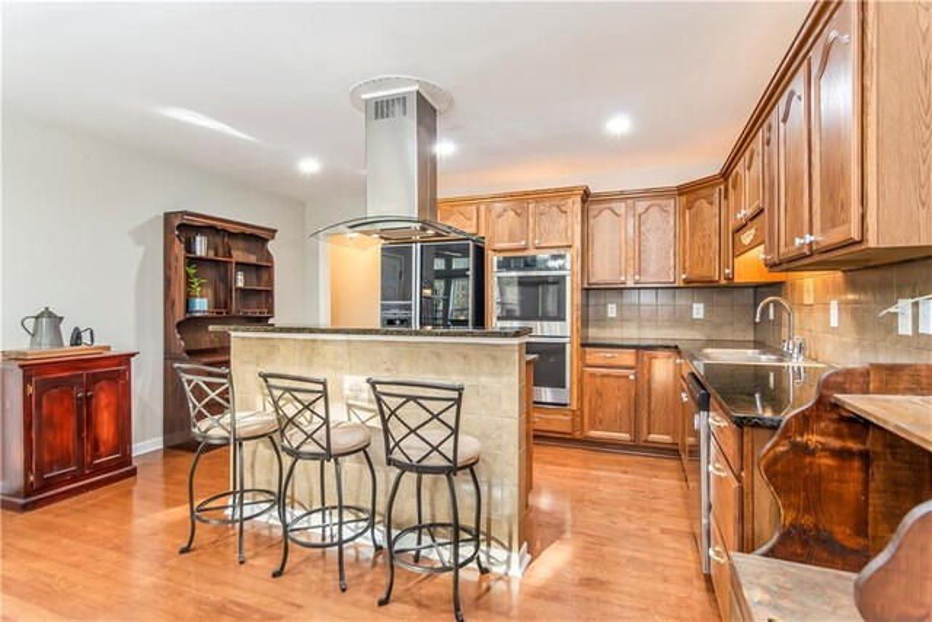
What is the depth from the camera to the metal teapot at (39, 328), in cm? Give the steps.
Edges: (19, 321), (62, 321)
Physical size parallel to the image plane ≈ 28.4 cm
Size in the image = 62 − 19 = 43 px
Focal length ≈ 480 px
Distance = focal length × physical size / size in the image = 480 × 28.4 / 43 = 317.0 cm
